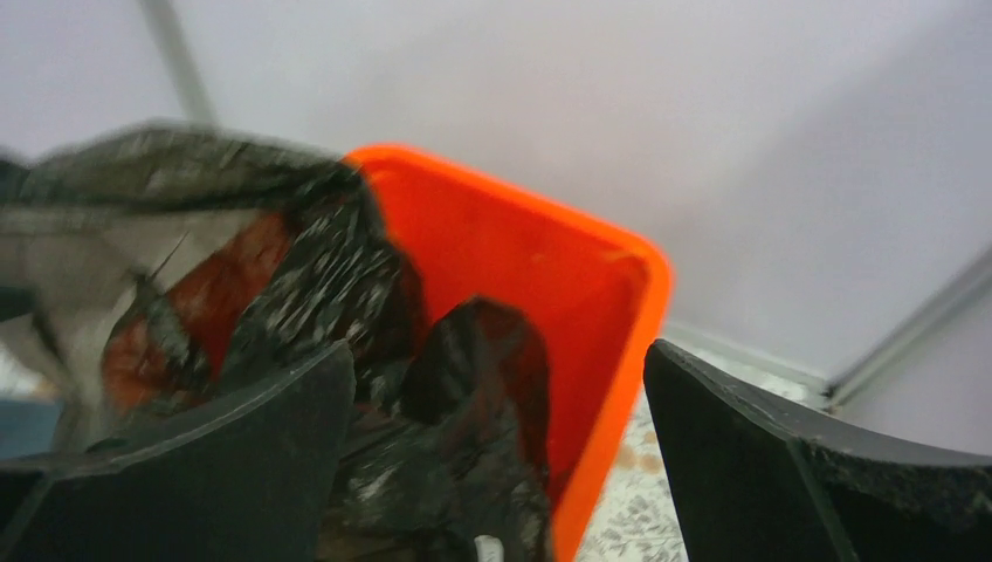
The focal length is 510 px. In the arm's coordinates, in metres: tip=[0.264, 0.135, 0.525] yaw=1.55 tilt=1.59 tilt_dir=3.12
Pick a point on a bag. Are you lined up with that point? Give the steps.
Bag: pixel (316, 294)
Where the gripper would land if lowered straight down: (481, 473)
Gap right in the image ≈ -0.091 m
Gap up in the image ≈ 0.091 m
Image right, in the arm's axes = (cos(yaw), sin(yaw)) = (cos(1.55), sin(1.55)) = (0.021, 1.000)
Image up, in the arm's axes = (-sin(yaw), cos(yaw)) = (-1.000, 0.021)
Move = gap right × image right + gap up × image up = -0.091 × (0.021, 1.000) + 0.091 × (-1.000, 0.021) = (-0.093, -0.089) m
Target = tip + move = (0.264, 0.135) + (-0.093, -0.089) = (0.171, 0.046) m
Length of the move = √((-0.093)² + (-0.089)²) = 0.129 m
Lined up (within 0.02 m)? 0.129 ≥ 0.02, so no
